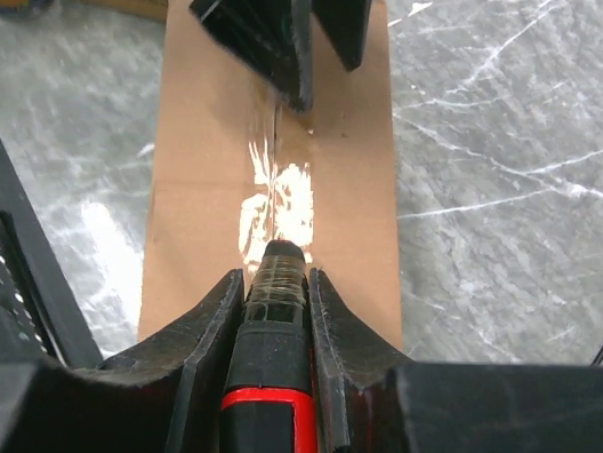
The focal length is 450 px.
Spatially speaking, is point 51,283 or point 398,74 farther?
point 398,74

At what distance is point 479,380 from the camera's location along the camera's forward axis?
1.32 inches

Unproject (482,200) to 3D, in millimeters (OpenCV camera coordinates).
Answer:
(163, -23, 407)

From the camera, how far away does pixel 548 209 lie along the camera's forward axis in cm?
40.8

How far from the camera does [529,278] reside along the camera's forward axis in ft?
1.29

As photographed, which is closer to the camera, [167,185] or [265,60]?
[265,60]

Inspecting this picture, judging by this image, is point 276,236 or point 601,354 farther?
point 601,354

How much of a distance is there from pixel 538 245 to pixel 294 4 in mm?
309

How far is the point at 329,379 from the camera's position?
69mm

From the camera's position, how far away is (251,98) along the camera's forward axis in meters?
0.31

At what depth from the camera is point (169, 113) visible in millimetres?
302

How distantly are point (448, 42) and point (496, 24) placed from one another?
56 millimetres

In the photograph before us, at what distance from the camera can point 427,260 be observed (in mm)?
393

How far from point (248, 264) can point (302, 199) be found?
5.5 centimetres

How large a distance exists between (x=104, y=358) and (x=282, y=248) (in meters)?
0.27

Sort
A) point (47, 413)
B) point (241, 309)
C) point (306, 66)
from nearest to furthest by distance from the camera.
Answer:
1. point (47, 413)
2. point (241, 309)
3. point (306, 66)

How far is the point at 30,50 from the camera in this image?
16.85 inches

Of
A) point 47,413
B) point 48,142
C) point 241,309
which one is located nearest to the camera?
point 47,413

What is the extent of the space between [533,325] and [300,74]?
29.1cm

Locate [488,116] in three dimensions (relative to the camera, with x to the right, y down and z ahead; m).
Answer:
(0.177, -0.105, 0.428)

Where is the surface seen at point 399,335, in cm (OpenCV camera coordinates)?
(5.9, 6.6, 27.4)

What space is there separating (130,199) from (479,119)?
0.33m

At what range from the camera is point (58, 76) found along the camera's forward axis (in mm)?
423
